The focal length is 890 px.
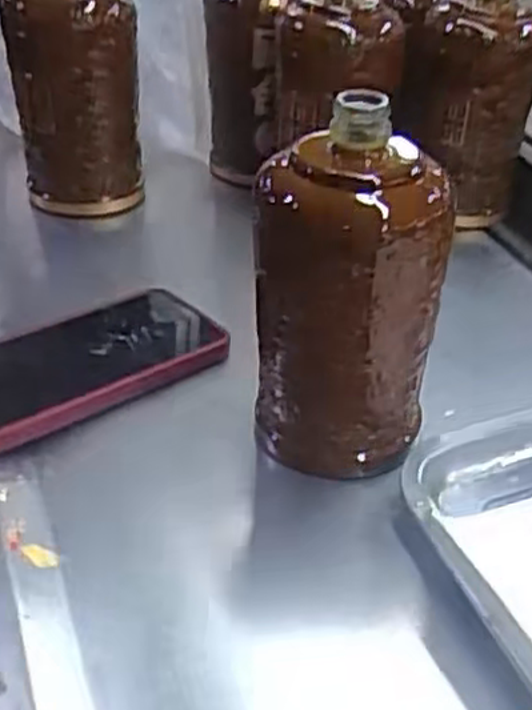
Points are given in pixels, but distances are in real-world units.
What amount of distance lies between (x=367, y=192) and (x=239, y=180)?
402 mm

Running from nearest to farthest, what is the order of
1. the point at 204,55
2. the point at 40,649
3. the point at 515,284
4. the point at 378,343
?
the point at 40,649 → the point at 378,343 → the point at 515,284 → the point at 204,55

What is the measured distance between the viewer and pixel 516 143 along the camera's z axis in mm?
698

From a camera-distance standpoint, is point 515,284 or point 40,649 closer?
point 40,649

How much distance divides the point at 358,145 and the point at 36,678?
26.2 centimetres

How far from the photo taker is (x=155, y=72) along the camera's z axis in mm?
734

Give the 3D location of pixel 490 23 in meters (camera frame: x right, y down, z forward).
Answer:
(0.166, -0.243, 0.670)

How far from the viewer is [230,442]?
1.648 ft

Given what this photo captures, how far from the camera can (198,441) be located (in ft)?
1.652

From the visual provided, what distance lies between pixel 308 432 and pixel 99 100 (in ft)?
1.179

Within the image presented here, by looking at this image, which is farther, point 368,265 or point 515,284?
point 515,284

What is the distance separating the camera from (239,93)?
2.520 ft

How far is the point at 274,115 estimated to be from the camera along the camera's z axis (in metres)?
0.738

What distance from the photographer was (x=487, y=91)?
67.2 cm

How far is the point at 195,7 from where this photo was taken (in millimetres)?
782

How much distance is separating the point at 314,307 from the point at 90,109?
0.324 meters

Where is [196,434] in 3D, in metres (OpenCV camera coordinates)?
(-0.039, 0.046, 0.506)

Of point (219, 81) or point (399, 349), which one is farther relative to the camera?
point (219, 81)

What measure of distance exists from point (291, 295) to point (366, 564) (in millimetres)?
135

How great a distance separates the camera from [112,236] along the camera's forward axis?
0.732 meters

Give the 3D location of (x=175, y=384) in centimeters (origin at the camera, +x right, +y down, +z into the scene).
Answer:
(-5.3, 1.8, 53.0)

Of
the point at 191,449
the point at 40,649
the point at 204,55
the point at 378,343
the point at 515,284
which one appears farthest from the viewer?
the point at 204,55
